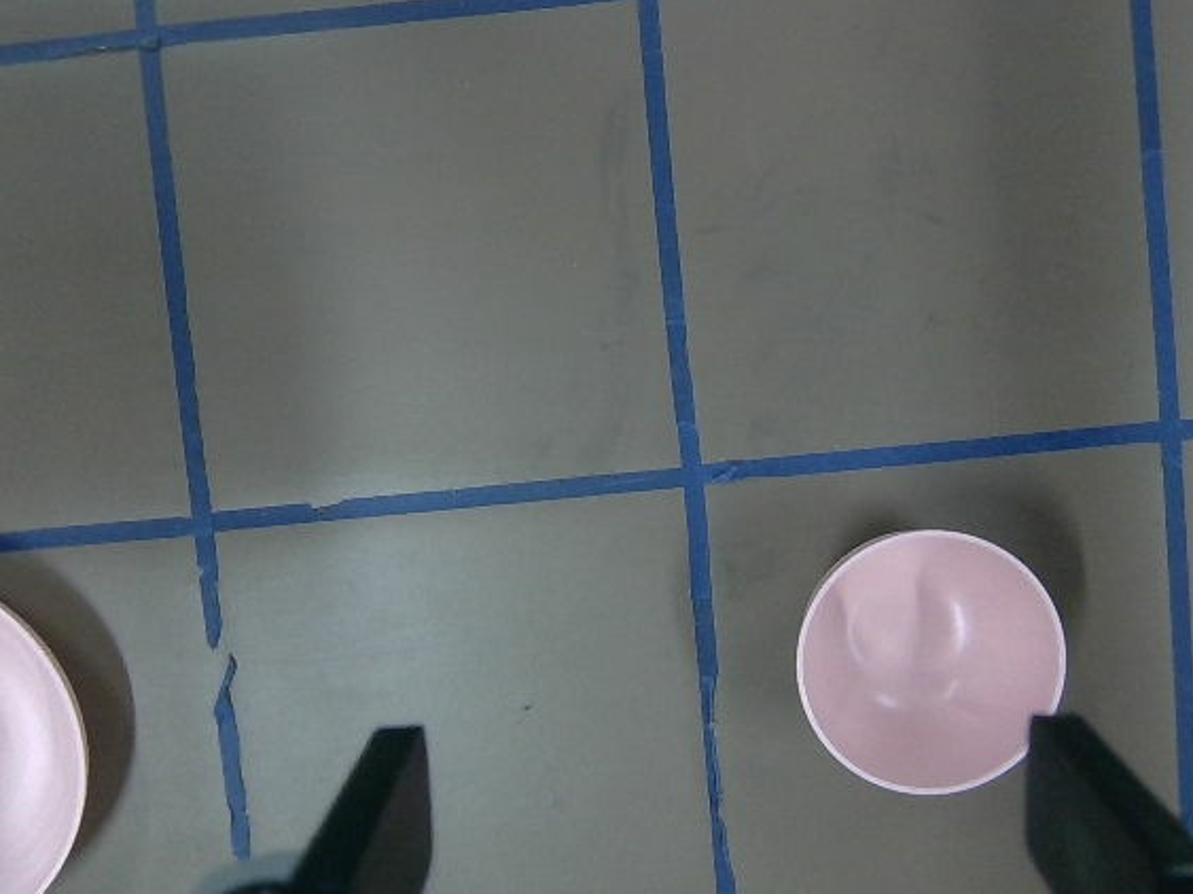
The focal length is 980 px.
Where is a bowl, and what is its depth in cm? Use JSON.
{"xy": [929, 659], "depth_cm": 48.5}
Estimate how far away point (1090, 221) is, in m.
0.48
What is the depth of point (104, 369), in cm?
48.3
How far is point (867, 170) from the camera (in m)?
0.48
